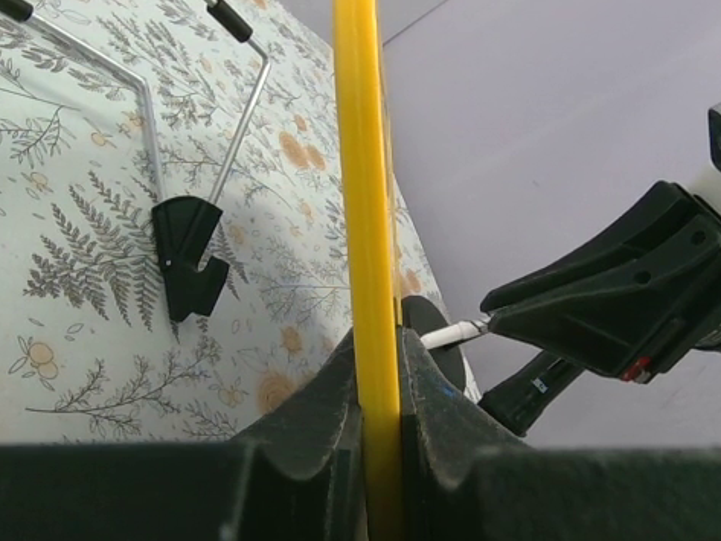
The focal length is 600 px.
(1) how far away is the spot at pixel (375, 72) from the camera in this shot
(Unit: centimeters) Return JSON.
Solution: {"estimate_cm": 8.6}
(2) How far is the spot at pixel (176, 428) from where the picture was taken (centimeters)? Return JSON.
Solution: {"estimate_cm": 29.5}
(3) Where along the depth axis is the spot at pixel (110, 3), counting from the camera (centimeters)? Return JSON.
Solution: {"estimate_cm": 41.0}
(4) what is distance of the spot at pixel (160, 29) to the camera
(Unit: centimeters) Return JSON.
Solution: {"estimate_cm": 44.9}
